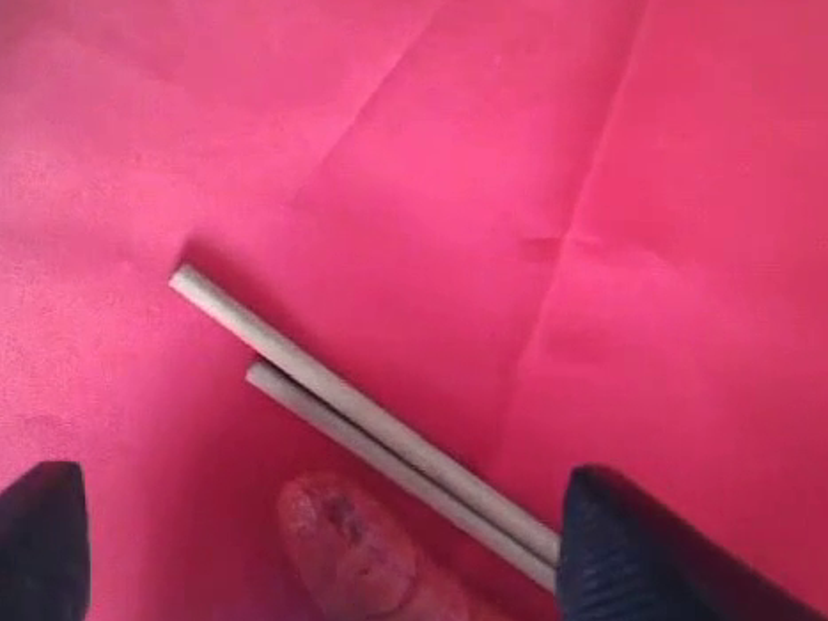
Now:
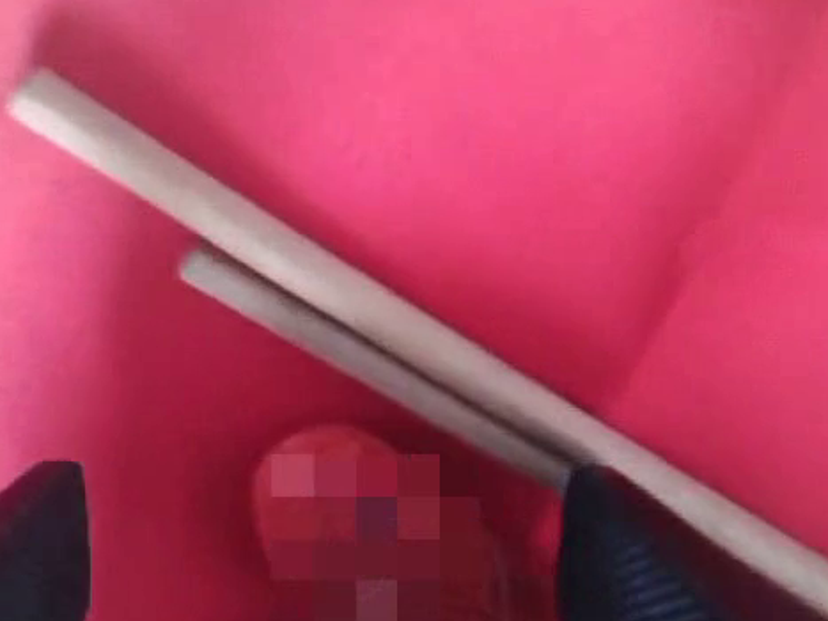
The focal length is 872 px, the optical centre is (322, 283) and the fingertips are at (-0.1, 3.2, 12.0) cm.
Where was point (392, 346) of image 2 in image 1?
[363, 425]
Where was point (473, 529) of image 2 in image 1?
[406, 531]
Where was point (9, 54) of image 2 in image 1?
[172, 256]
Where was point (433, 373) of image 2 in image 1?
[385, 442]
